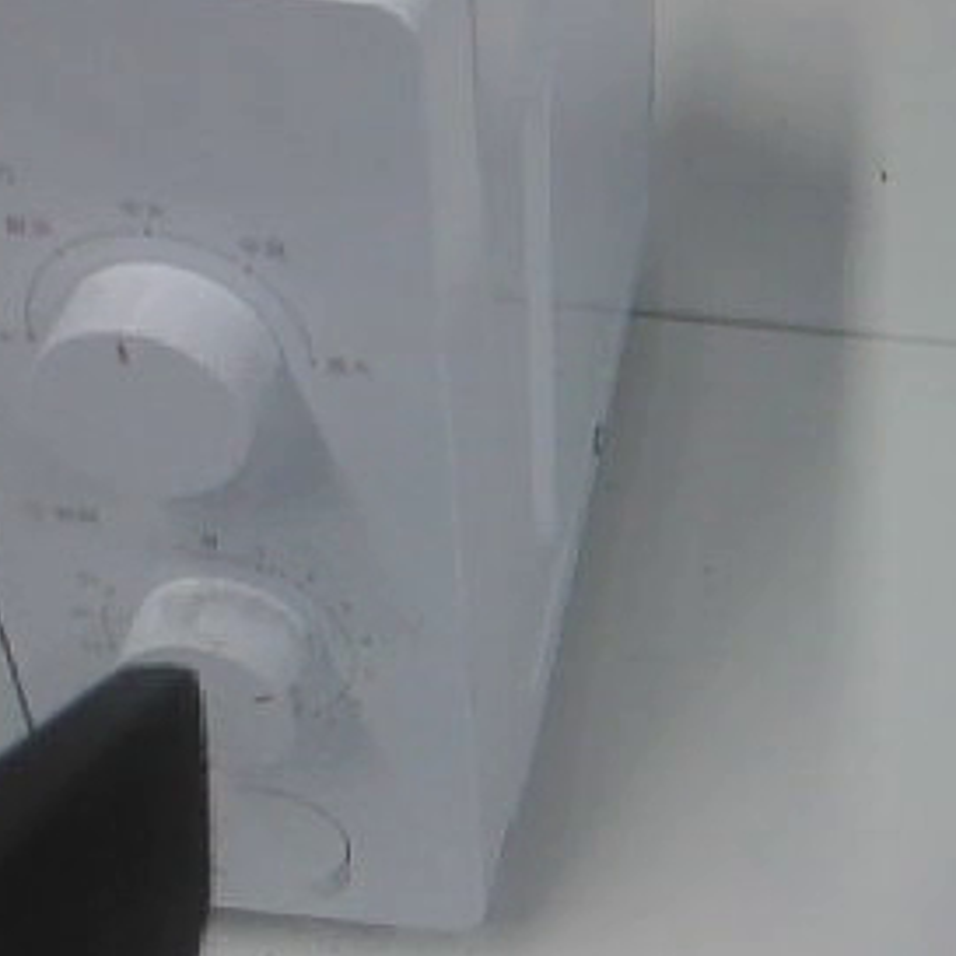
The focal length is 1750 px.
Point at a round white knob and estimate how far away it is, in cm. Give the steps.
Location: (159, 365)
Edge pixels: (51, 329), (255, 431)
Size in the image = sqrt((255 - 51)**2 + (431 - 329)**2) = 228 px
Physical size ~ 3.5 cm
Distance from the camera = focal length * physical size / size in the image = 1750 * 3.5 / 228 = 26.9 cm
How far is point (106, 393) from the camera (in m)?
0.281
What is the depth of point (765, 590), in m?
0.494
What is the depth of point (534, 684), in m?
0.419
